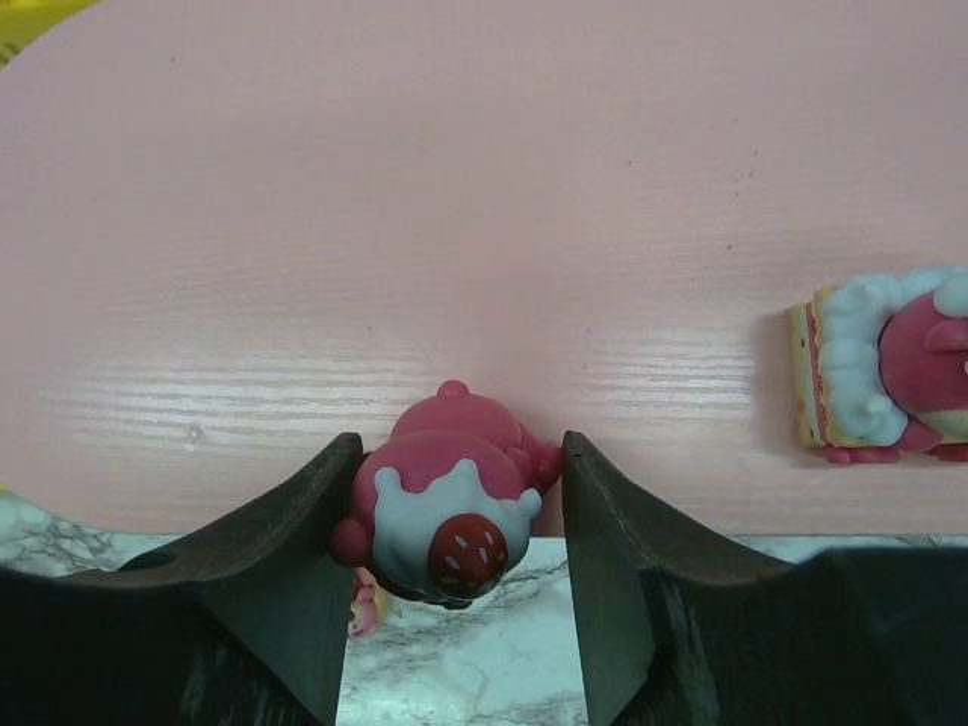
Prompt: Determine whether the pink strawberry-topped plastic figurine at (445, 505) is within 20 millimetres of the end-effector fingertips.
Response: No

